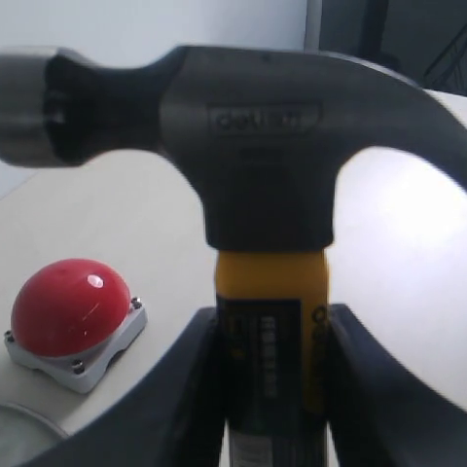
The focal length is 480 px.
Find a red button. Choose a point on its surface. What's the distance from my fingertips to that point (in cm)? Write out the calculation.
Where the fingertips would meet: pixel (271, 339), depth ≈ 12.0 cm
Red button: pixel (73, 304), depth ≈ 36.4 cm
Ahead = object depth - fingertip depth = 36.4 - 12.0 = 24.4 cm
Right of the fingertips ≈ -14.6 cm
Down from the fingertips ≈ 3.8 cm
Distance = √(ahead² + right² + down²) = √(24.4² + (-14.6)² + 3.8²) = 28.7 cm
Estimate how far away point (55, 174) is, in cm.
59.8
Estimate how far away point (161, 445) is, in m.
0.063
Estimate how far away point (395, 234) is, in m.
0.521
